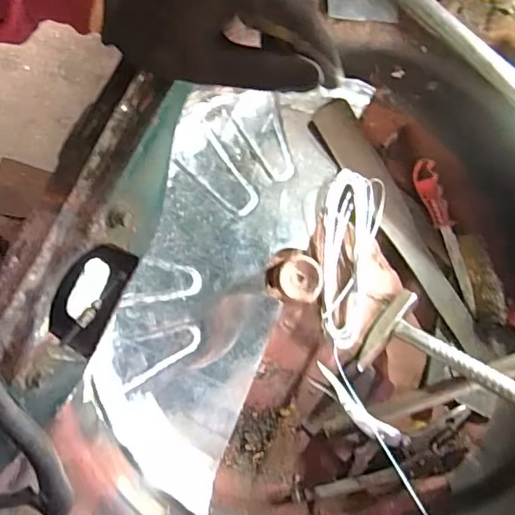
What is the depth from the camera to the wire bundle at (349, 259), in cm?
66.8
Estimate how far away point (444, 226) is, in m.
0.677
